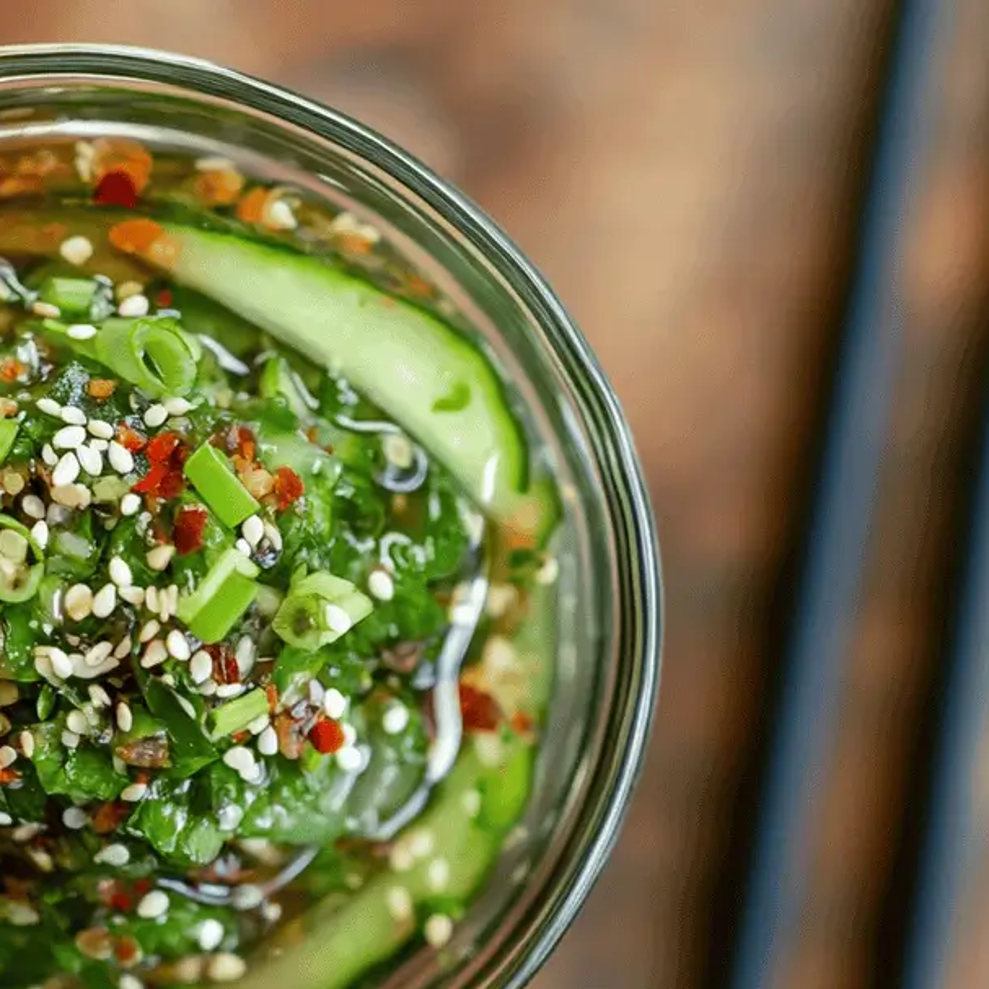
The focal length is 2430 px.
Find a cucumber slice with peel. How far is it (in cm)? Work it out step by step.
Position in the image: (367, 351)
Edge pixels: (168, 225), (527, 463)
Span in the image = √((527 − 168)² + (463 − 225)²) = 431 px
Physical span ≈ 3.5 cm
Distance from the camera = focal length × physical span ÷ span in the image = 2430 × 3.5 ÷ 431 = 19.7 cm
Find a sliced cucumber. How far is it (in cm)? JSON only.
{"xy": [383, 901], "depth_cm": 20.1}
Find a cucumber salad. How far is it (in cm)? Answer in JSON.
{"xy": [77, 616], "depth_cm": 17.9}
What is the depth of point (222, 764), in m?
0.184
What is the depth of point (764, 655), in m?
0.224
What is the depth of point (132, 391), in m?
0.182
